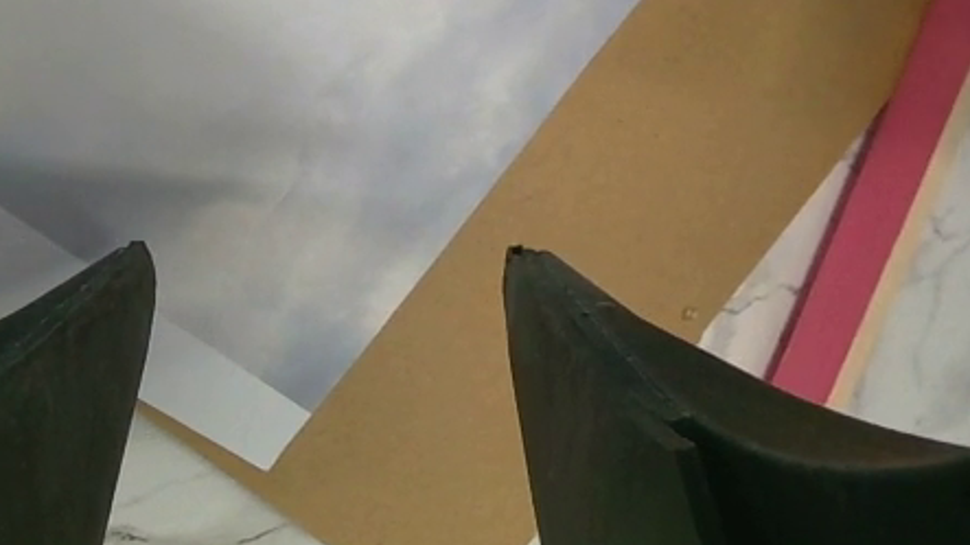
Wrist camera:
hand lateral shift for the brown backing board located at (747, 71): Right 11 cm
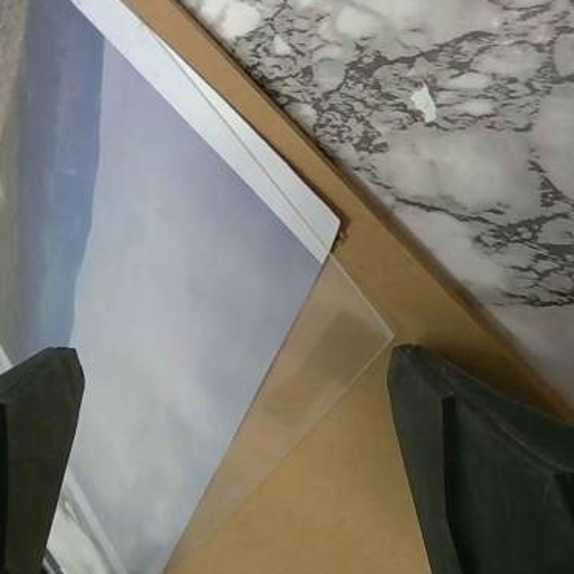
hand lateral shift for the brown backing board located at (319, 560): Right 3 cm
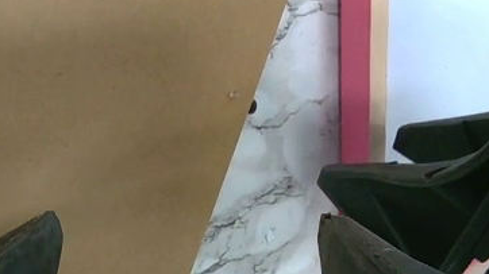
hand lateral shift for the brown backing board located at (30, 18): Left 6 cm
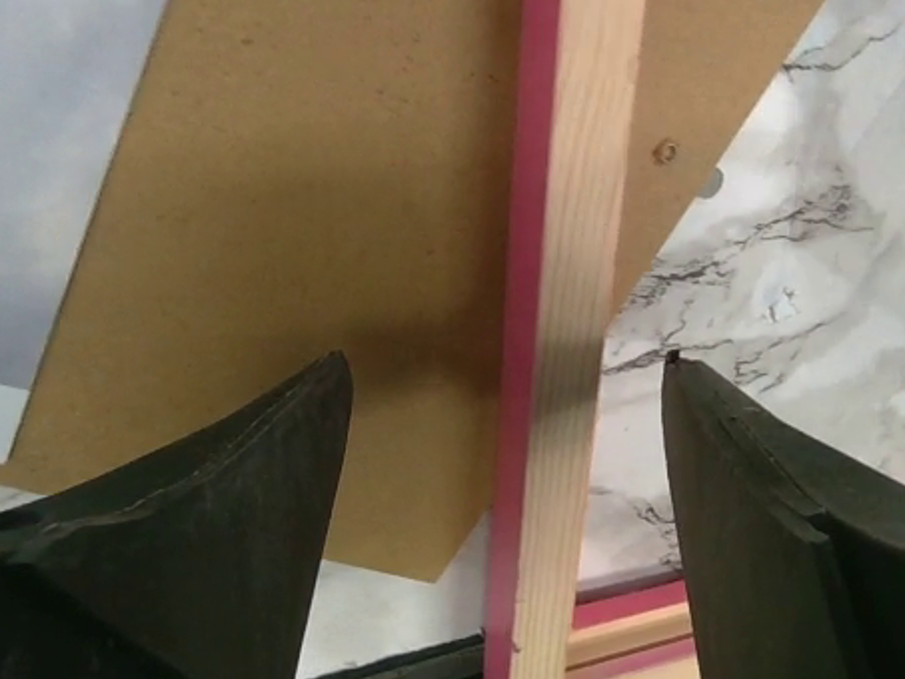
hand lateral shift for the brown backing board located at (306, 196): Left 4 cm
